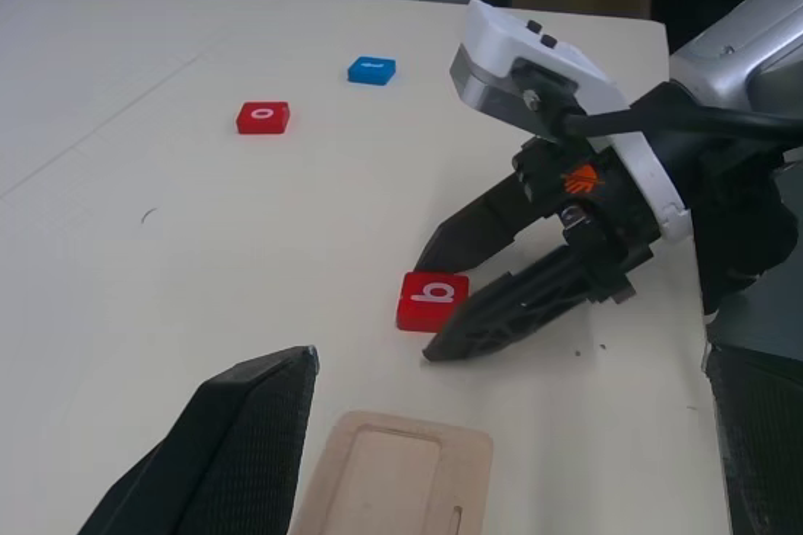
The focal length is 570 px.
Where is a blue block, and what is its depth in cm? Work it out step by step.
Location: (370, 70)
Edge pixels: (350, 68), (393, 73)
Size in pixels = √((393 − 350)² + (73 − 68)²) = 43 px
True size ≈ 3.5 cm
Depth = focal length × true size ÷ size in pixels = 570 × 3.5 ÷ 43 = 46.4 cm
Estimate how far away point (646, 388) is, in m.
0.24
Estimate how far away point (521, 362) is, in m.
0.25
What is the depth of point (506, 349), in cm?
25.5
